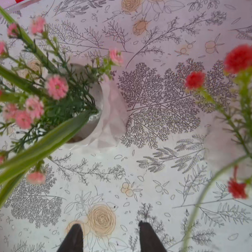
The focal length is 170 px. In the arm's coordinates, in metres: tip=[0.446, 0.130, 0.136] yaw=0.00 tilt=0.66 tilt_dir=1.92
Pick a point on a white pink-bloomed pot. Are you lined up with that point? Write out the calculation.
White pink-bloomed pot: pixel (107, 117)
Where the gripper would land if it went straight down: (135, 197)
Error right in the picture ≈ -0.015 m
Error up in the picture ≈ 0.077 m
Picture right, in the arm's axes = (cos(yaw), sin(yaw)) = (cos(0.00), sin(0.00)) = (1.000, 0.000)
Picture up, in the arm's axes = (-sin(yaw), cos(yaw)) = (0.000, 1.000)
Move = error right * picture right + error up * picture up = -0.015 * (1.000, 0.000) + 0.077 * (0.000, 1.000) = (-0.015, 0.077) m
New position = tip + move = (0.446, 0.130) + (-0.015, 0.077) = (0.431, 0.207) m
Distance to move = sqrt((-0.015)^2 + 0.077^2) = 0.078 m
Lined up (within 0.02 m)? 0.078 >= 0.02, so no
